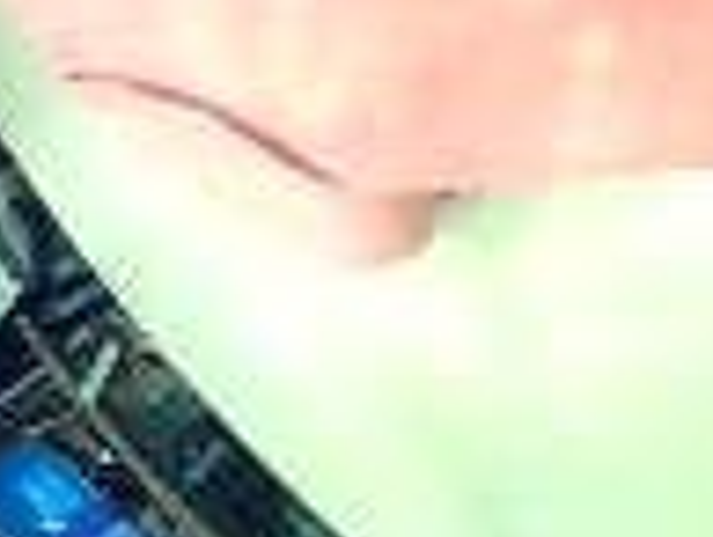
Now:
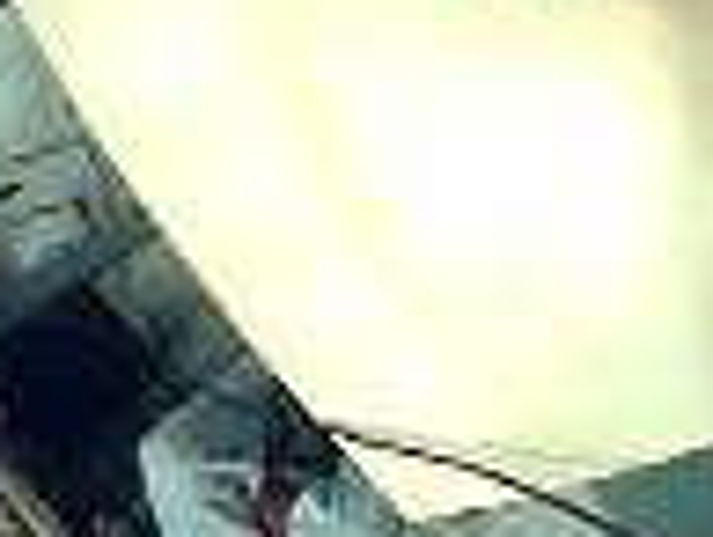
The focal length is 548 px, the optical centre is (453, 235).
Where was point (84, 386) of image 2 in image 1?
hidden
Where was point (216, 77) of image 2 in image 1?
[243, 391]
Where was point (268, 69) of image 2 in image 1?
[271, 402]
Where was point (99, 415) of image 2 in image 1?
hidden
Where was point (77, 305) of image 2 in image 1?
hidden
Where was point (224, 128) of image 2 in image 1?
[264, 423]
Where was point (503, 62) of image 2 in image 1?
[426, 461]
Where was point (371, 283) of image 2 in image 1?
out of view
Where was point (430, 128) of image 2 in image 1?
[395, 480]
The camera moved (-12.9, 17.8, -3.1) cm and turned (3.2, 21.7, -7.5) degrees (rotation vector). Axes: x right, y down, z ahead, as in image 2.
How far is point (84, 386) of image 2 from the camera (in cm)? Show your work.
Match in image 1: hidden, so can't triangulate
Estimated depth ≈ 173.7 cm
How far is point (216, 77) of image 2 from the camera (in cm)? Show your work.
Match in image 1: (243, 391)
Lens distortion: too large to triangulate
Estimated depth ≈ 28.2 cm
